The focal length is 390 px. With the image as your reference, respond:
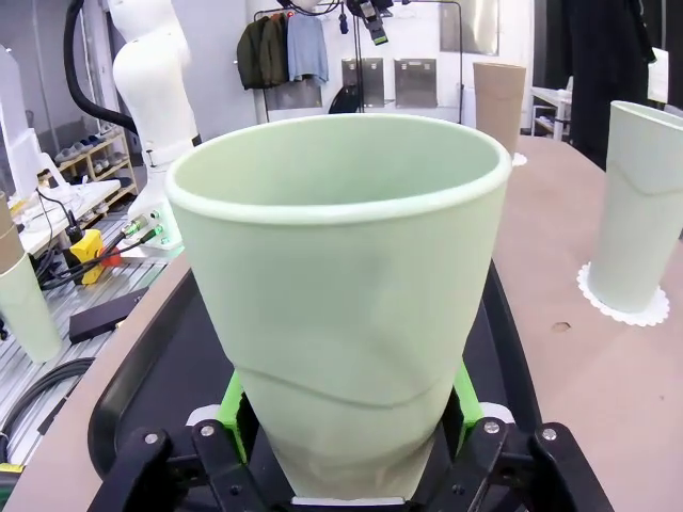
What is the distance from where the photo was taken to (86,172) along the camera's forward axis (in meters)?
2.62

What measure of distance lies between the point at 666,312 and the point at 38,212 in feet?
3.93

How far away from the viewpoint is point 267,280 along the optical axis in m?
0.07

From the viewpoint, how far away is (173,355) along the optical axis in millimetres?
255

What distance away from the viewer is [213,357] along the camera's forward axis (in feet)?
0.83

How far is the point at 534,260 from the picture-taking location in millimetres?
331

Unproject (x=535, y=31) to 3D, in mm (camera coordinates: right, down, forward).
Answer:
(1864, -2281, 2963)

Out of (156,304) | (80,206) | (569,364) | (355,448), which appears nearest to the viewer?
(355,448)

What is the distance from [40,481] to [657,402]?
39.8cm

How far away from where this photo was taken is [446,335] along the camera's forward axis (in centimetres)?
8.0

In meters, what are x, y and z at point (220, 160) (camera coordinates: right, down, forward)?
(-0.034, -0.029, 0.102)

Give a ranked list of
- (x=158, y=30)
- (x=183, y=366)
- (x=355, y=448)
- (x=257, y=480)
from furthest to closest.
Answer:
(x=158, y=30) > (x=183, y=366) > (x=257, y=480) > (x=355, y=448)

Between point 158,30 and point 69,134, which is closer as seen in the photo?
point 158,30

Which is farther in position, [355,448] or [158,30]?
[158,30]

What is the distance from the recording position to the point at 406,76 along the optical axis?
131.67 inches

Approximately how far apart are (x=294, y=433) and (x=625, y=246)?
270mm

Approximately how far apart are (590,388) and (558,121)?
276.3cm

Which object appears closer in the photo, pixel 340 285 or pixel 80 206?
pixel 340 285

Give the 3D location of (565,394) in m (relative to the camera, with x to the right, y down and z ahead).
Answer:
(0.138, 0.080, 0.205)

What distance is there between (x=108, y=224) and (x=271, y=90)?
10.532 ft

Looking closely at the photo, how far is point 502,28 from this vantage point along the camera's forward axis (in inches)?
117.25

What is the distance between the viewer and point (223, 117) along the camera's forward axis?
12.715ft

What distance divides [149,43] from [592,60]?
75.32 inches
